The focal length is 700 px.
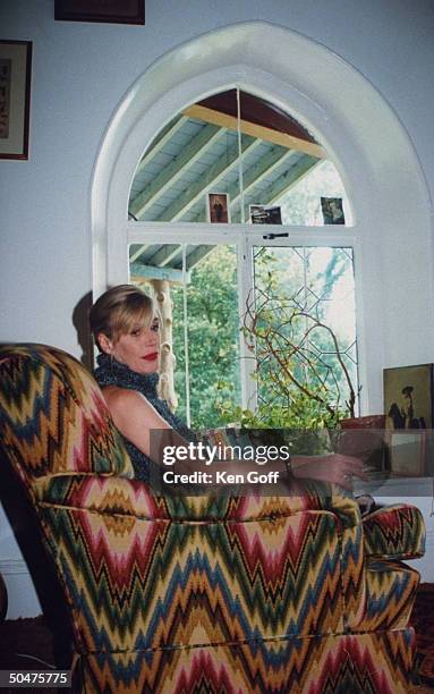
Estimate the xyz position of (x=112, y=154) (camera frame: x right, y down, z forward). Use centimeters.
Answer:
(-45, -83, 303)

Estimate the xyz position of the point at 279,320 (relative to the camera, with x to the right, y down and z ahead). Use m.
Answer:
(0.30, -0.13, 3.36)

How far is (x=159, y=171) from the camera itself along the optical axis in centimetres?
331

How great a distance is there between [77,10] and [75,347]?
54.4 inches

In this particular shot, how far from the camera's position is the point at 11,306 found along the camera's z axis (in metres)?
2.76

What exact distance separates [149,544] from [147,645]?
19 centimetres

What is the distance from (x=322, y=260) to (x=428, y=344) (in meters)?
0.67

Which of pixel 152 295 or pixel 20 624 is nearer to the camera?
pixel 20 624

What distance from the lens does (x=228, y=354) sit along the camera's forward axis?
3.31 meters

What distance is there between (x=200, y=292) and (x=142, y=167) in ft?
2.12

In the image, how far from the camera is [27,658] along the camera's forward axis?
2.12 meters

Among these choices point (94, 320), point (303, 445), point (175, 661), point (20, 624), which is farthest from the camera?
point (20, 624)

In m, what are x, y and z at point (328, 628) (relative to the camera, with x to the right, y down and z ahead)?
(0.22, 0.55, 1.37)

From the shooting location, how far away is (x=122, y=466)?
133 cm

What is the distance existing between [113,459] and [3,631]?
1.51 meters

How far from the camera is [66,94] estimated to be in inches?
113

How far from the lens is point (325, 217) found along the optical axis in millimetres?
3449

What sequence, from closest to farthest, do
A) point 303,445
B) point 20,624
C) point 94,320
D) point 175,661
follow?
point 175,661 → point 303,445 → point 94,320 → point 20,624

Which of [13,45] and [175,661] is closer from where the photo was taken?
[175,661]

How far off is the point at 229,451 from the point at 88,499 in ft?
2.92

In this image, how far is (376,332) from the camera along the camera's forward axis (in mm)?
3393

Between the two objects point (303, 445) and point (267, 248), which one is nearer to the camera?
point (303, 445)

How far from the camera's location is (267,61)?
3.32 m
